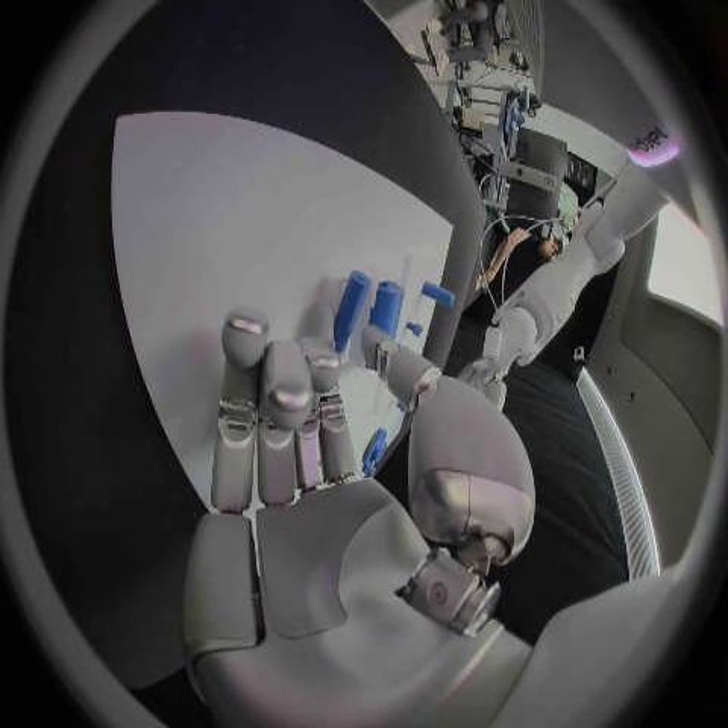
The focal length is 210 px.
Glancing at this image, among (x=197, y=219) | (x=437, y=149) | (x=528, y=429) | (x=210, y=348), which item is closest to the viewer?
(x=197, y=219)

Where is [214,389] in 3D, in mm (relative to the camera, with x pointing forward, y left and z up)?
(100, 83, -12)

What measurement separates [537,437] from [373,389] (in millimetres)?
1625

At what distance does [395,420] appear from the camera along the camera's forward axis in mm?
405

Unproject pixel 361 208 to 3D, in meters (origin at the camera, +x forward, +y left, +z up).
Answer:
(0.134, -0.002, 0.091)

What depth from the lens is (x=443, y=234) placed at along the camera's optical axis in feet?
0.884

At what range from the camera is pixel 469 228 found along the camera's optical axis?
38.7 centimetres

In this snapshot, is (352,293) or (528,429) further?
(528,429)

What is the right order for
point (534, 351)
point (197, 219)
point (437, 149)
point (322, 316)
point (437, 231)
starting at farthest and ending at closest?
point (534, 351) > point (437, 231) > point (437, 149) > point (322, 316) > point (197, 219)

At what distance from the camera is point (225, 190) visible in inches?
2.71

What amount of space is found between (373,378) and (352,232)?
0.144 m

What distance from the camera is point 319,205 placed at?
0.109 metres

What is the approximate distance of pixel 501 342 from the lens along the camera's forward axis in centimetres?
34.4

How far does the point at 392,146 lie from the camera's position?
0.133 metres

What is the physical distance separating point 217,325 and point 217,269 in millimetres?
24

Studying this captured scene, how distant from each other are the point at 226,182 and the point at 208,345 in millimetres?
65

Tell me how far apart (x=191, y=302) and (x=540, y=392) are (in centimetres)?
244.3

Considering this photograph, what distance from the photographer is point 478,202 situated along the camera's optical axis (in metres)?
0.390

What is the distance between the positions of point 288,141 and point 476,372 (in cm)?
46.9

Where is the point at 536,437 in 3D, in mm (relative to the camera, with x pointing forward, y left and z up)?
(1126, -1303, -443)

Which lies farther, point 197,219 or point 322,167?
point 322,167

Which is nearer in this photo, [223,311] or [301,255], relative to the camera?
[223,311]

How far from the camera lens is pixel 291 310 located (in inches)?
4.89
